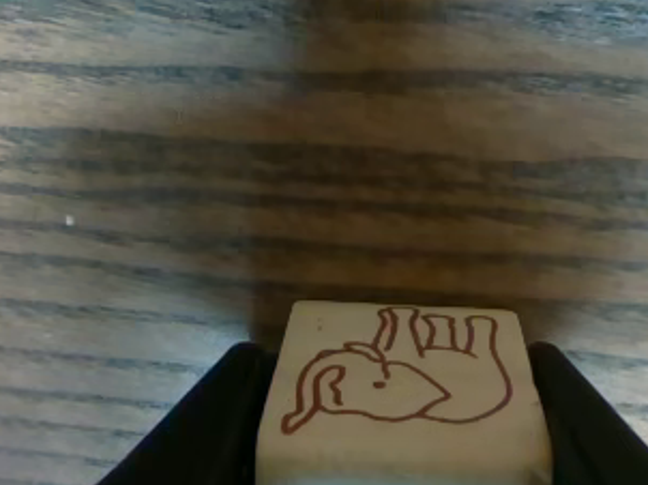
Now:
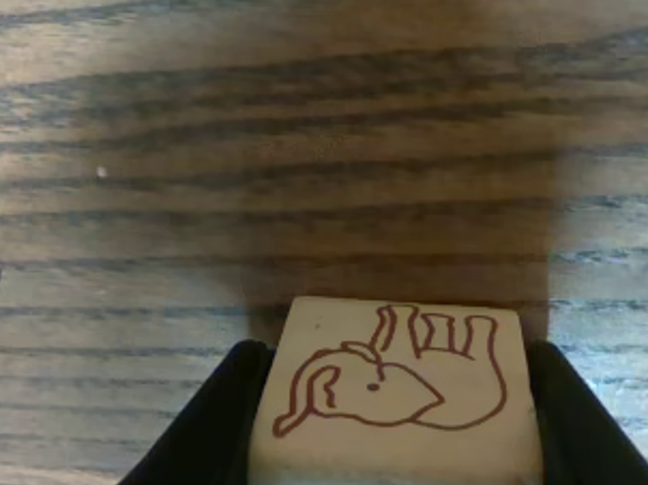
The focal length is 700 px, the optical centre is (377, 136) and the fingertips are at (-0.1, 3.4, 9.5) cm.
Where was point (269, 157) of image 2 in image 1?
[239, 229]
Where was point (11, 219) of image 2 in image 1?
out of view
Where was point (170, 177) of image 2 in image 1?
[138, 234]
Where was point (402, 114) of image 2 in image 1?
[371, 205]
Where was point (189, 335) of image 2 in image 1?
[129, 386]
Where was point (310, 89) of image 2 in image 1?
[287, 170]
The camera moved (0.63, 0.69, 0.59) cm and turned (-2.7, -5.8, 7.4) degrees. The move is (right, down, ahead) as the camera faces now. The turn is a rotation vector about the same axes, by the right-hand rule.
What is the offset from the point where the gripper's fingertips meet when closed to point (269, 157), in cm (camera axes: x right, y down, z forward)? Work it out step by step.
Same point in image 1: (239, 229)
Lens distortion: small
With the camera's turn undone = (239, 229) rotated by (2.7, 5.8, -7.4) degrees = (322, 207)
Parallax in x = 322 - 269 = 53 px
Pixels from centre = 322 - 377 = -55 px
Depth = (focal length · move right - pixels from centre · move ahead) / parallax = (700 · 0.63 - (-55) · 0.59) / 53 = (441 - (-32.45)) / 53 = 473.45 / 53 = 8.9 cm
Right of the camera = (x - centre x) · depth / focal length = (269 - 377) · 8.9 / 700 = -1.4 cm
Down from the camera = (y - centre y) · depth / focal length = (157 - 136) · 8.9 / 700 = 0.3 cm
From the fingertips = (right, down, depth) - fingertips = (-1.4, 0.3, 8.9) - (-0.1, 3.4, 9.5) = (-1.3, -3.1, -0.6) cm
Between the fingers? no
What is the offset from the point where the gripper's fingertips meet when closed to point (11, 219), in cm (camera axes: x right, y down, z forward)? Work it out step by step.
Same point in image 1: out of view, so can't triangulate
Depth by eye ≈ 9.7 cm
Right of the camera = (x - centre x) · depth / focal length = (11 - 377) · 9.7 / 700 = -5.1 cm
Down from the camera = (y - centre y) · depth / focal length = (219 - 136) · 9.7 / 700 = 1.2 cm
From the fingertips = (right, down, depth) - fingertips = (-5.1, 1.2, 9.7) - (-0.1, 3.4, 9.5) = (-5.0, -2.2, 0.2) cm
Between the fingers? no
